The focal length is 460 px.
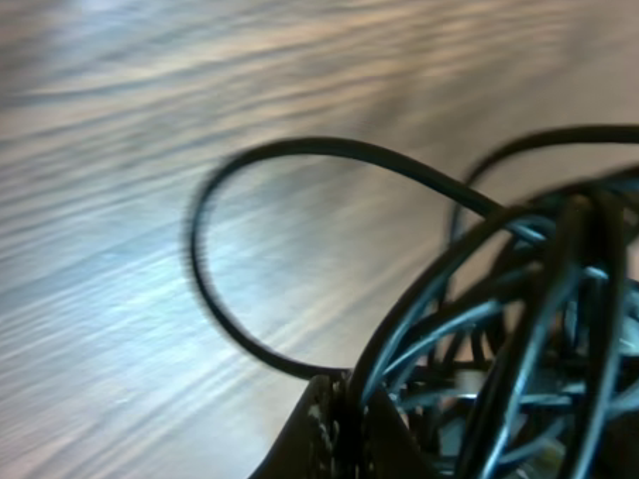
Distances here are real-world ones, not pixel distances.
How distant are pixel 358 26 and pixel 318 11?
0.078 ft

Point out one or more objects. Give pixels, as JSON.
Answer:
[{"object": "cable", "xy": [577, 254]}]

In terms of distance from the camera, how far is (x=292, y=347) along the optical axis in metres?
0.303

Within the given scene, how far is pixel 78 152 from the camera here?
0.193 m

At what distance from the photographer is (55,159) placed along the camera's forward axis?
191mm

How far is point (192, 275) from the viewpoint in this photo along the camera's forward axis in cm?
24.4

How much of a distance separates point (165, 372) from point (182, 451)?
6.9 cm

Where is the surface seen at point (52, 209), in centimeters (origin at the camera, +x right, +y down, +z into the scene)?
(-11.1, -1.3, 19.8)

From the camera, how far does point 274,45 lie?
8.30 inches

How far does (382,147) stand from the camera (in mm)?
264

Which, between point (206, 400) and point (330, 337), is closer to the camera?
point (206, 400)

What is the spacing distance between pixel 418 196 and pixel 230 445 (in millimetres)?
211

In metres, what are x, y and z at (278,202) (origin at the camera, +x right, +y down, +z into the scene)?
(-0.021, -0.020, 0.248)

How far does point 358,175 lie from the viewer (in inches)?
10.47

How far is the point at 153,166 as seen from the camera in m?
0.210

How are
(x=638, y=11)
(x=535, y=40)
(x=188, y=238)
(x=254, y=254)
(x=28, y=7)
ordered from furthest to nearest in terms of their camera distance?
(x=638, y=11) > (x=535, y=40) > (x=254, y=254) > (x=188, y=238) > (x=28, y=7)

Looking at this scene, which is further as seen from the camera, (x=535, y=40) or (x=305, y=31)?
(x=535, y=40)
